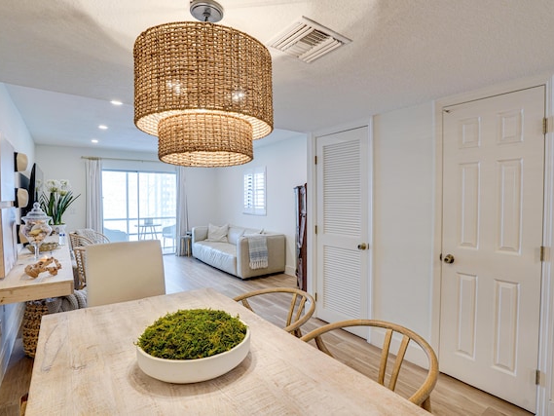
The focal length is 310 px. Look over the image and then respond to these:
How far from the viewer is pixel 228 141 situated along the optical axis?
3.88 ft

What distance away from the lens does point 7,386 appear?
2314mm

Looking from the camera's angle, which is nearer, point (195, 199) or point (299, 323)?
point (299, 323)

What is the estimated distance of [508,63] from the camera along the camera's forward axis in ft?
5.51

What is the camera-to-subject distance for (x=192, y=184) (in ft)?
25.0

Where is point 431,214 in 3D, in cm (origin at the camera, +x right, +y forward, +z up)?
(121, 237, -5)

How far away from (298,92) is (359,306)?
205cm

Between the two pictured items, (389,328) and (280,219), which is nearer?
(389,328)

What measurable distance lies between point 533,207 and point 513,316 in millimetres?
725

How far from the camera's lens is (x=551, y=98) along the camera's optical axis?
1.77m

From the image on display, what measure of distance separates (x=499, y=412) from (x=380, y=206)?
1.64m

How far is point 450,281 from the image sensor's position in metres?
2.28

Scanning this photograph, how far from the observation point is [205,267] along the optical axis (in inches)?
241

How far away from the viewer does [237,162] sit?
147 centimetres

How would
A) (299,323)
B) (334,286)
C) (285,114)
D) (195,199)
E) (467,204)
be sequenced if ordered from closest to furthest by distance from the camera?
1. (299,323)
2. (467,204)
3. (285,114)
4. (334,286)
5. (195,199)

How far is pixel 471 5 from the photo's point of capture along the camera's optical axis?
3.88 feet

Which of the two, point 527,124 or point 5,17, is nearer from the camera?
point 5,17

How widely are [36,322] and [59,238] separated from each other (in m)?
2.17

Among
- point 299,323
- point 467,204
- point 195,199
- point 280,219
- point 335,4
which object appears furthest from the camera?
point 195,199

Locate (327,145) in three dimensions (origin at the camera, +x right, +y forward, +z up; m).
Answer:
(0.54, 3.25, 0.66)

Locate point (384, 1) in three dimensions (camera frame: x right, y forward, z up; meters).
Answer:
(0.42, 1.18, 0.80)

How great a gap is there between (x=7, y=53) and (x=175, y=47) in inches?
49.0

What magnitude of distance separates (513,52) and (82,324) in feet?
8.39
